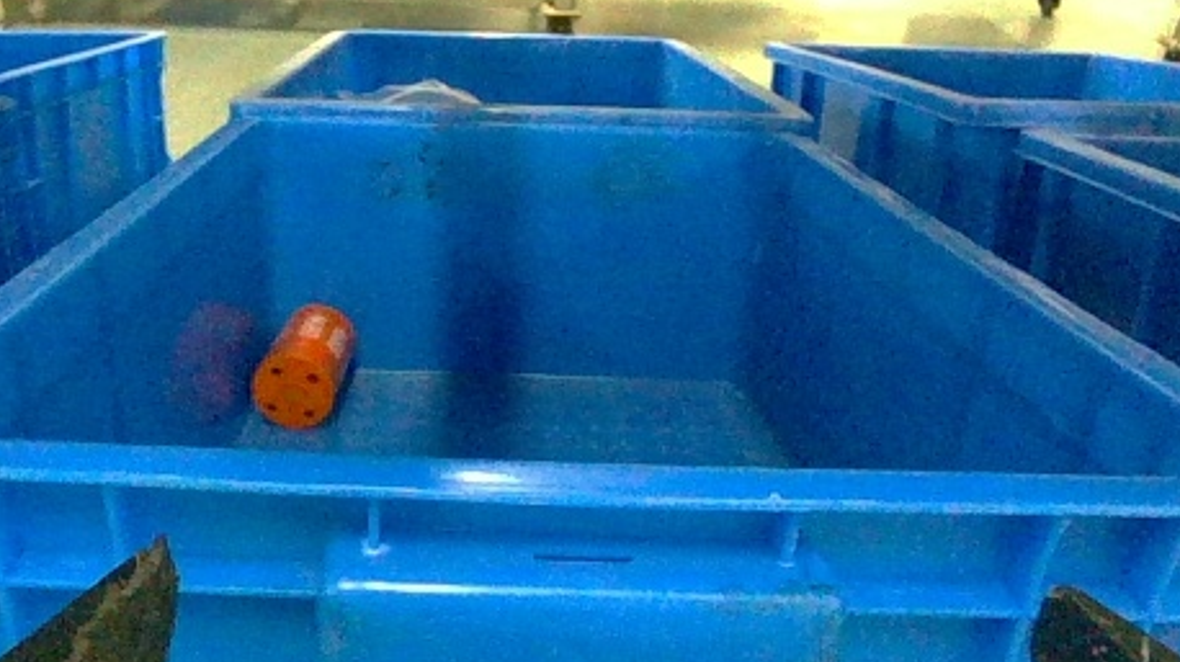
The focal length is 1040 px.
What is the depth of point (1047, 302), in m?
0.313
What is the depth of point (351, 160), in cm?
59.5
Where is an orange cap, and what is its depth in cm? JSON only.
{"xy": [307, 367], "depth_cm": 55.0}
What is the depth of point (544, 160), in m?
0.595
